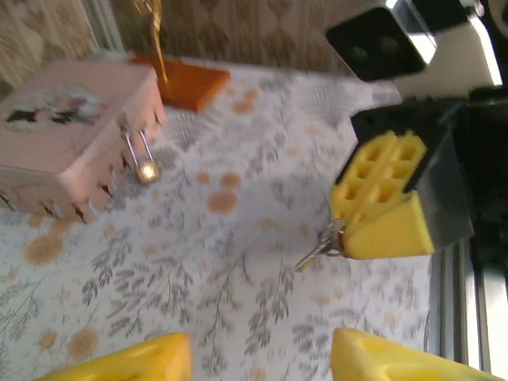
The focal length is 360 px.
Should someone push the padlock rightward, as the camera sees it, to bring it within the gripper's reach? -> yes
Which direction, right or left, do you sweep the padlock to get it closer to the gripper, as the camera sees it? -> right
